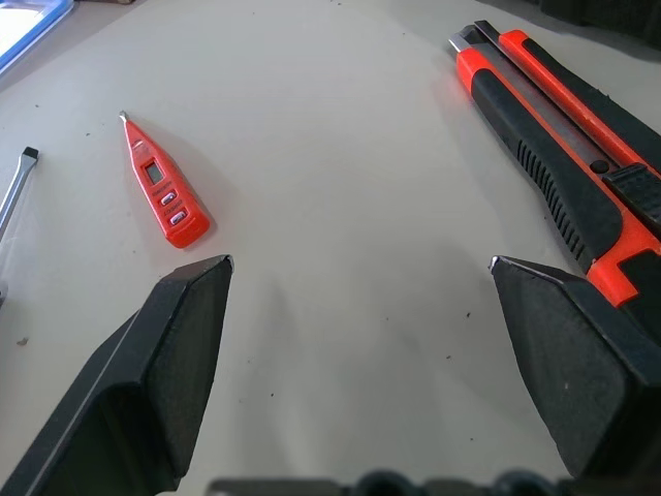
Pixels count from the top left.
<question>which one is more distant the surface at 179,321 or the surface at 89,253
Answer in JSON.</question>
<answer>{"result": "surface at 89,253"}</answer>
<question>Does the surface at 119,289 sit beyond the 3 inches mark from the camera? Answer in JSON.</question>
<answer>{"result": true}</answer>
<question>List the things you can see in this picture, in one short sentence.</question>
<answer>A red pen-like tester with a small display, a red and black utility knife, part of a metal tool, a blue-edged object and black gripper jaws are in view on a pale surface.</answer>
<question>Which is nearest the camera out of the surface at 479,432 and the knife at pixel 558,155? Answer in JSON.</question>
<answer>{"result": "surface at 479,432"}</answer>
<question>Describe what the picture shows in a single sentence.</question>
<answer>Two open black gripper jaws reach over a light grey surface where a small red tester lies to the left and a red and black utility knife lies to the right, with other objects partly visible at the edges.</answer>
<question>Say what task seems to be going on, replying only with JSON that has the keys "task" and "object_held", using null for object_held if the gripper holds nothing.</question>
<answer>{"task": "possibly picking up or sorting hand tools on a table, though the exact goal is unclear", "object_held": null}</answer>
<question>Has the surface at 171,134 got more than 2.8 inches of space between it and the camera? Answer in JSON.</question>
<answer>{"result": true}</answer>
